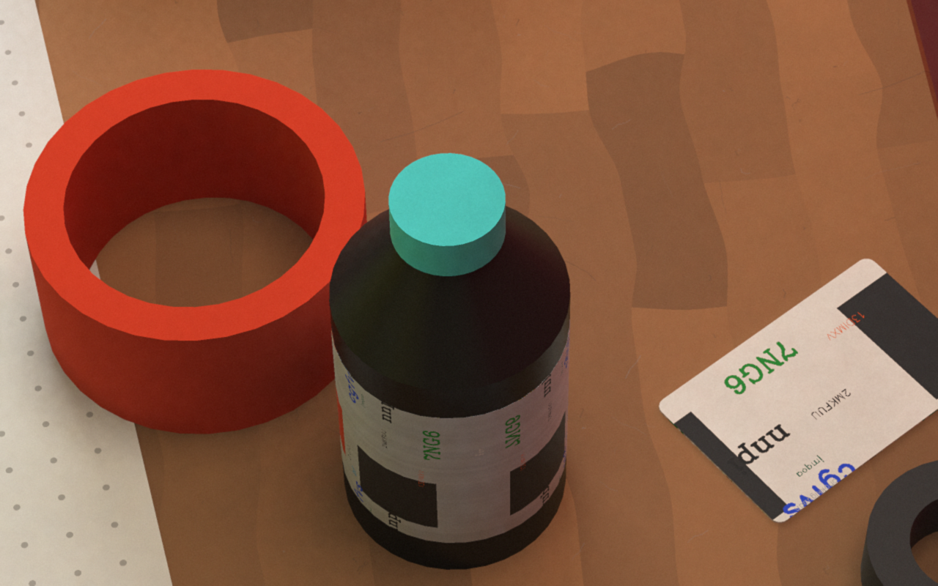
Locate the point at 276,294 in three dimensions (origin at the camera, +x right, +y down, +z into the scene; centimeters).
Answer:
(-5.5, 0.0, 88.1)

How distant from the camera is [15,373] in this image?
0.925m

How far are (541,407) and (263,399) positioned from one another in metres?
0.104

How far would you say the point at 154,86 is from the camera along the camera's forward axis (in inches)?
36.47

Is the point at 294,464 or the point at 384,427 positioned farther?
the point at 294,464

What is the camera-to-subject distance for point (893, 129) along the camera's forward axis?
3.200 ft

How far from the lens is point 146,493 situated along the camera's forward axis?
0.899m

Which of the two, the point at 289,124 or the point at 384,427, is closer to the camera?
the point at 384,427

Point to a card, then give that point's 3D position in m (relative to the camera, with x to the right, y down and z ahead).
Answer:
(815, 391), at (0.102, 0.029, 0.917)

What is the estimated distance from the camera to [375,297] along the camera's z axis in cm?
81.1

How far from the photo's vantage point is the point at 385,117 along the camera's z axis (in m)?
0.980

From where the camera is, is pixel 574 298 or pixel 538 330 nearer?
pixel 538 330

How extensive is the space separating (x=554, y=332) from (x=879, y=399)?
13.9cm

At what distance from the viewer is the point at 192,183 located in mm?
955

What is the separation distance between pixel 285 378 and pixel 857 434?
6.61 inches

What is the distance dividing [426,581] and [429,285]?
116 mm

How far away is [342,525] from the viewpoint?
0.893 meters

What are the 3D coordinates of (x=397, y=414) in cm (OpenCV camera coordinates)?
(-1.9, 3.2, 82.4)
